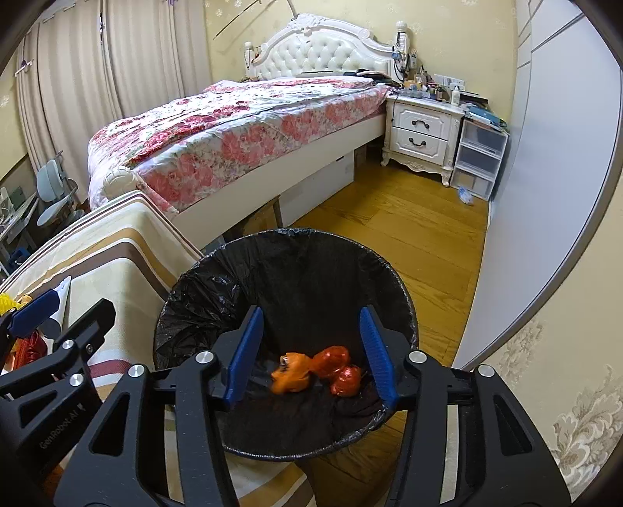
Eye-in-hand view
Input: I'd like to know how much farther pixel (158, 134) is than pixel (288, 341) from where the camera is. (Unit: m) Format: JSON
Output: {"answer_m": 0.243}
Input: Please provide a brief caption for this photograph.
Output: Gripper above a lined bin in a bedroom
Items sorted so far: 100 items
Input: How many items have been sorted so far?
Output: So far, 100 items have been sorted.
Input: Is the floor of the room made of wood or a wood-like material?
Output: Yes, the floor has a wooden appearance.
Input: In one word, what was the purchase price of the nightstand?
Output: Unknown
